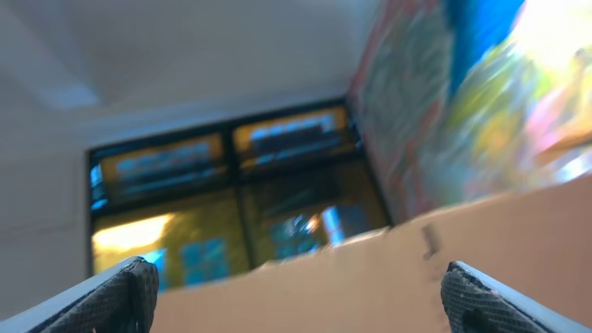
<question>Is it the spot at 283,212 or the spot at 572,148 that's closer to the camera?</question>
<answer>The spot at 572,148 is in front.</answer>
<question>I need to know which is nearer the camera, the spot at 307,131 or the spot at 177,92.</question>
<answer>The spot at 177,92 is in front.</answer>
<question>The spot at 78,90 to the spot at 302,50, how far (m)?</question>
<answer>Best guess: 1.63 m.</answer>
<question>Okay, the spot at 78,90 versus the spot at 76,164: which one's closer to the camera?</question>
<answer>The nearer one is the spot at 78,90.</answer>
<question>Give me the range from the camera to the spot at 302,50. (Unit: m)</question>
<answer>Close to 2.27 m.</answer>
